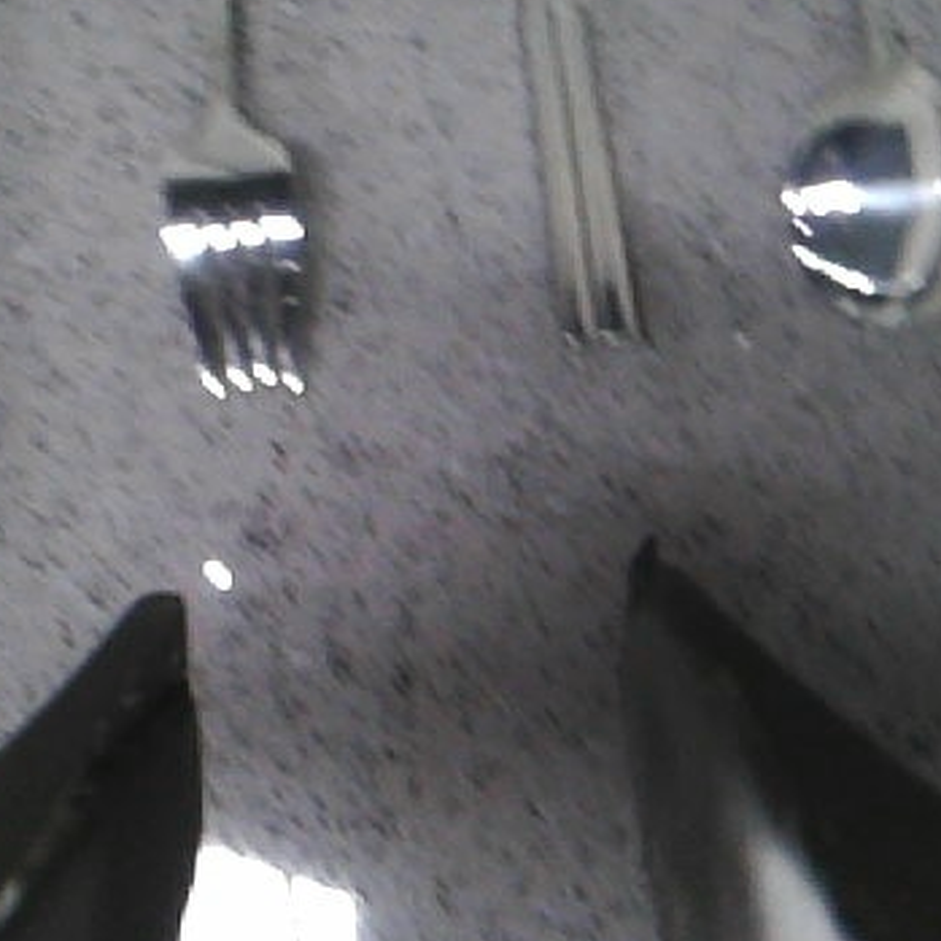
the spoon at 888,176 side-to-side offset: right: 9.3 cm
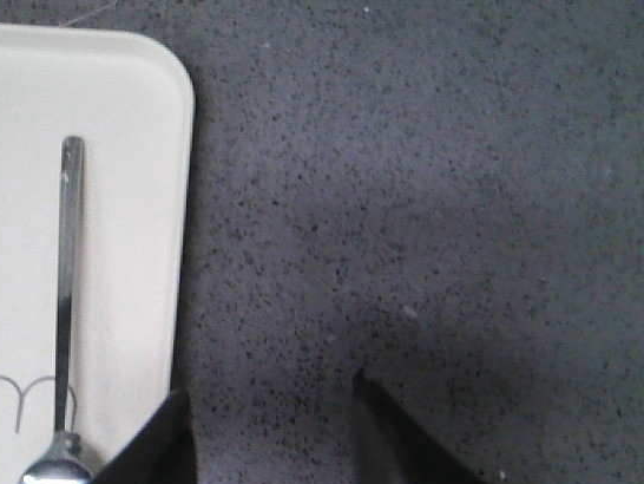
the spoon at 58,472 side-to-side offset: left: 8.6 cm
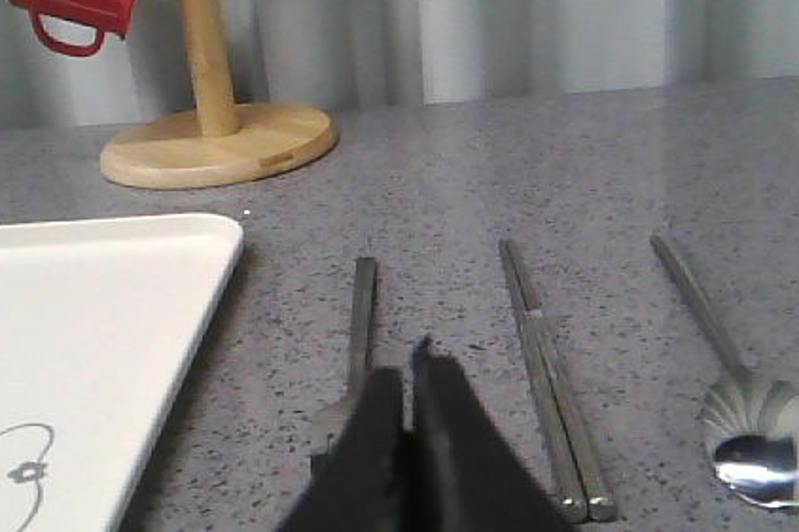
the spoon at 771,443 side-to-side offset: right: 10.6 cm
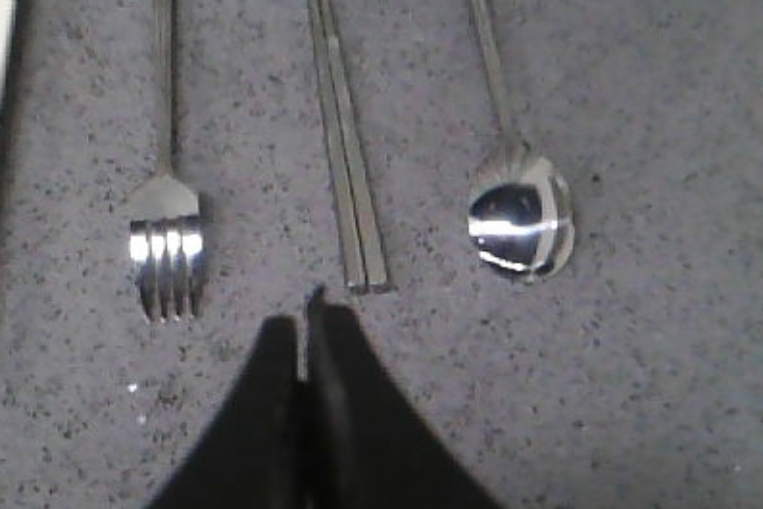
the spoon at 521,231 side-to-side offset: right: 7.5 cm
